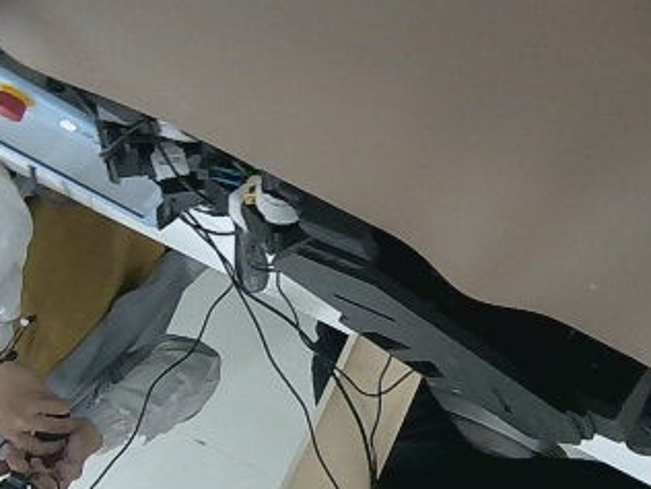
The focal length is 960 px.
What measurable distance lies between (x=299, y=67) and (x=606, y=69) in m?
0.150

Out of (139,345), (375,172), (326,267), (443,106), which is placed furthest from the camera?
(139,345)

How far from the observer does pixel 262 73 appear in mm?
457

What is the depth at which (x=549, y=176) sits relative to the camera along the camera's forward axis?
42.2 cm

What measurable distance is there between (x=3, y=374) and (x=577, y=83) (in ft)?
3.411

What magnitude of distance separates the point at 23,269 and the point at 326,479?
0.512 m

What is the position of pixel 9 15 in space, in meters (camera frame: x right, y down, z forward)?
(-0.166, -0.120, 0.525)

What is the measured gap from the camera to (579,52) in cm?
33.5

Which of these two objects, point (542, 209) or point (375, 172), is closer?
point (542, 209)

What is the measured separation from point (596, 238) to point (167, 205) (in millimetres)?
488

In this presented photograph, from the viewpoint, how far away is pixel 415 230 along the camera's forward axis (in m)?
0.545

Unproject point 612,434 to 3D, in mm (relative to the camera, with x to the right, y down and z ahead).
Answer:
(196, 129, 639)

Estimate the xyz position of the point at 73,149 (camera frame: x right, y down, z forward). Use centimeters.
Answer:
(-25.1, -9.4, 98.2)

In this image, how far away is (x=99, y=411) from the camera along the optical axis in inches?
54.88

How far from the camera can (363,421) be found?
1.140 metres

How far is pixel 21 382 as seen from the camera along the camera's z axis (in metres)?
1.250

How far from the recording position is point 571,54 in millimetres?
337

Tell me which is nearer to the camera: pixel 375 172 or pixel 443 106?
pixel 443 106

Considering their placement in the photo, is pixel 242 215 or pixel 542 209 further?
pixel 242 215

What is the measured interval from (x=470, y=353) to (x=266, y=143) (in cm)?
19.4

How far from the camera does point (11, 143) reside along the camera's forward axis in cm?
103.5

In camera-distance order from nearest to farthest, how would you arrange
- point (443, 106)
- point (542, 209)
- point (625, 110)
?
point (625, 110) < point (443, 106) < point (542, 209)

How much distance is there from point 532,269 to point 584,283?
29 millimetres
